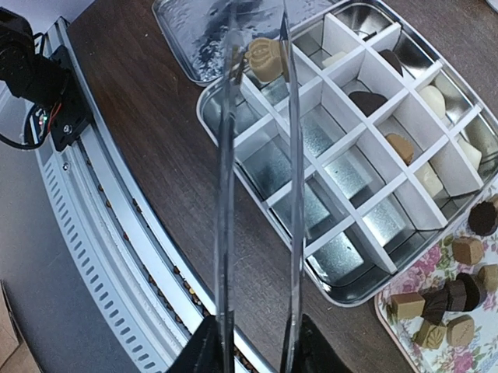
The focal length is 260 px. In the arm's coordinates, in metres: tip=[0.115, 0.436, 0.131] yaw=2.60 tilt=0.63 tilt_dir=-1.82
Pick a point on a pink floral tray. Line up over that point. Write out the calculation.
Pink floral tray: pixel (438, 266)
Spot straight below the gripper: (287, 277)
Gap right in the image ≈ 0.131 m
Gap up in the image ≈ -0.001 m
Image right, in the arm's axes = (cos(yaw), sin(yaw)) = (cos(2.60), sin(2.60)) = (-0.857, 0.516)
Image up, in the arm's axes = (-sin(yaw), cos(yaw)) = (-0.516, -0.857)
Move = gap right · image right + gap up · image up = 0.131 · (-0.857, 0.516) + (-0.001) · (-0.516, -0.857) = (-0.112, 0.068) m
New position = tip + move = (0.115, 0.436) + (-0.112, 0.068) = (0.003, 0.504) m
Distance to move = √((-0.112)² + 0.068²) = 0.131 m
Lined up before moving (within 0.02 m)? 0.131 ≥ 0.02, so no
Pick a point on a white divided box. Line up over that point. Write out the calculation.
White divided box: pixel (369, 201)
Spot straight below the gripper: (287, 277)
Gap right in the image ≈ 0.059 m
Gap up in the image ≈ 0.053 m
Image right, in the arm's axes = (cos(yaw), sin(yaw)) = (cos(2.60), sin(2.60)) = (-0.857, 0.516)
Image up, in the arm's axes = (-sin(yaw), cos(yaw)) = (-0.516, -0.857)
Move = gap right · image right + gap up · image up = 0.059 · (-0.857, 0.516) + 0.053 · (-0.516, -0.857) = (-0.078, -0.015) m
New position = tip + move = (0.115, 0.436) + (-0.078, -0.015) = (0.037, 0.421) m
Distance to move = √((-0.078)² + (-0.015)²) = 0.079 m
Lined up before moving (within 0.02 m)? 0.079 ≥ 0.02, so no
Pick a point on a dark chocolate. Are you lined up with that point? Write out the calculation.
Dark chocolate: pixel (387, 54)
Spot straight below the gripper: (287, 277)
Gap right in the image ≈ 0.101 m
Gap up in the image ≈ 0.177 m
Image right, in the arm's axes = (cos(yaw), sin(yaw)) = (cos(2.60), sin(2.60)) = (-0.857, 0.516)
Image up, in the arm's axes = (-sin(yaw), cos(yaw)) = (-0.516, -0.857)
Move = gap right · image right + gap up · image up = 0.101 · (-0.857, 0.516) + 0.177 · (-0.516, -0.857) = (-0.178, -0.100) m
New position = tip + move = (0.115, 0.436) + (-0.178, -0.100) = (-0.063, 0.336) m
Distance to move = √((-0.178)² + (-0.100)²) = 0.204 m
Lined up (within 0.02 m)? 0.204 ≥ 0.02, so no
